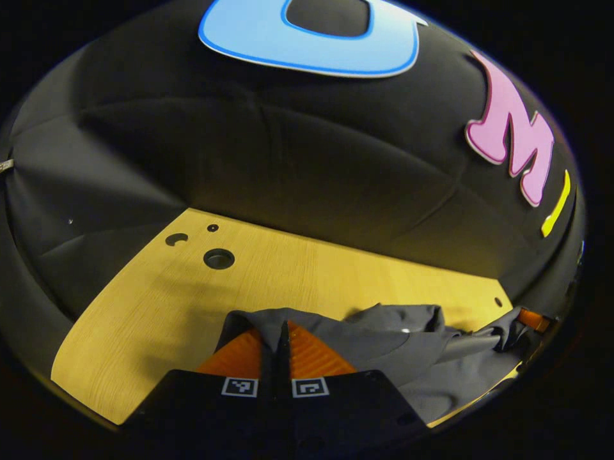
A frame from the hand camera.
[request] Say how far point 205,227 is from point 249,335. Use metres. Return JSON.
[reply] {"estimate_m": 0.321}
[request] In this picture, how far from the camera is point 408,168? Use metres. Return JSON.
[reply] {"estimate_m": 0.267}
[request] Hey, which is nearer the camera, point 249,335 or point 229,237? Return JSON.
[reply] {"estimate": "point 249,335"}
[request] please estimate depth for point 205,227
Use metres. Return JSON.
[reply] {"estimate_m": 0.370}
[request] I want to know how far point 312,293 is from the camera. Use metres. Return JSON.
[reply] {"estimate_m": 0.311}
